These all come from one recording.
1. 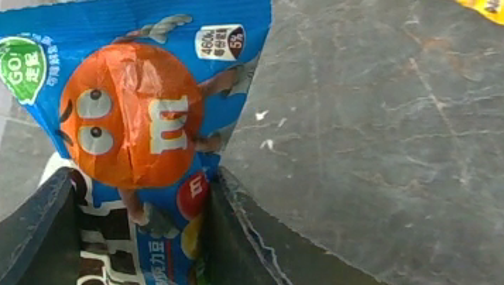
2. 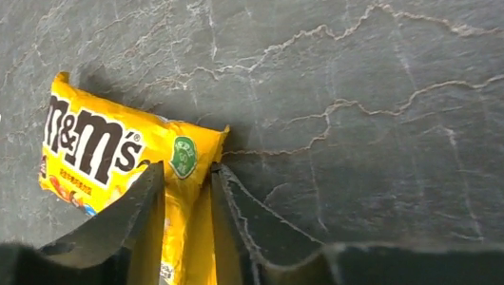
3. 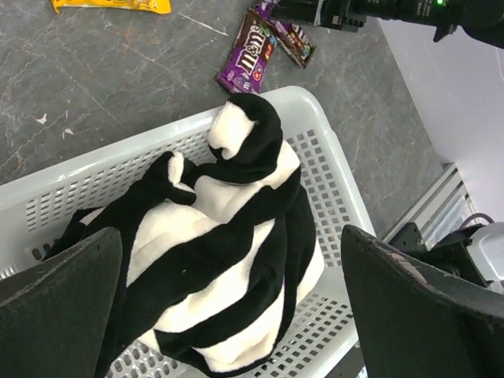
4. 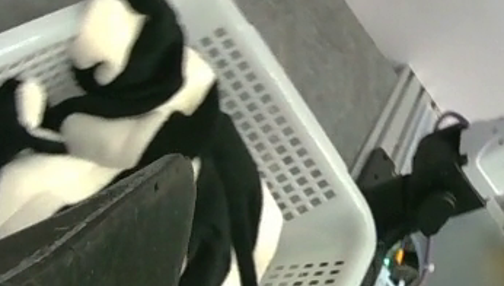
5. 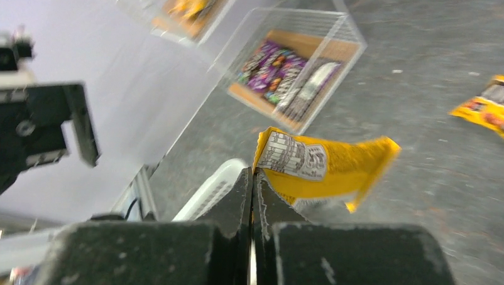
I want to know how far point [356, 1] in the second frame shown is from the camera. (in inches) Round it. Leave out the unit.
5

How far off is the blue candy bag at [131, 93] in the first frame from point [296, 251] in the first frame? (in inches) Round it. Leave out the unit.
2

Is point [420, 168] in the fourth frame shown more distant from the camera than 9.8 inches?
yes

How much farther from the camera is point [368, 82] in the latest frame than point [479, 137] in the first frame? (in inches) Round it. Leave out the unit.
4

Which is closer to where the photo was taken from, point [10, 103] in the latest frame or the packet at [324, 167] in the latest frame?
packet at [324, 167] in the latest frame

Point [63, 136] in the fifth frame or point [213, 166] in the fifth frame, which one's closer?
point [63, 136] in the fifth frame

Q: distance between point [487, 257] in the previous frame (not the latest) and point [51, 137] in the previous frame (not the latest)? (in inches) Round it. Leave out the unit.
26

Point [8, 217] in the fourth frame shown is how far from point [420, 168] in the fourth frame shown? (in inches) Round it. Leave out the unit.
16

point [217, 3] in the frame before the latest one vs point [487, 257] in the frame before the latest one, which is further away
point [487, 257] in the frame before the latest one

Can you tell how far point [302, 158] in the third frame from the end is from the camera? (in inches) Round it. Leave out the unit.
17

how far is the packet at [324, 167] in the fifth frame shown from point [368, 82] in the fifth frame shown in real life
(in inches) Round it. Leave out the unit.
13

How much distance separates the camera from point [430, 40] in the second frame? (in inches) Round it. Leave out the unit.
4

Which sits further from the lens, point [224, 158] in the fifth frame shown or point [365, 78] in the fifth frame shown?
point [224, 158] in the fifth frame shown

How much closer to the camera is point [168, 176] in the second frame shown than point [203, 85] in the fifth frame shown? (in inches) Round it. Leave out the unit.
27

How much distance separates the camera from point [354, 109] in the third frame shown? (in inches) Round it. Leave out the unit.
24

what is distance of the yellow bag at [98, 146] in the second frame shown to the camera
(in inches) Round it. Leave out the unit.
6

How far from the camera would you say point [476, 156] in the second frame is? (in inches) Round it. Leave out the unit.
4

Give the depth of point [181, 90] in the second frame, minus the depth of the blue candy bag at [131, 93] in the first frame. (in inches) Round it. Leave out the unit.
2

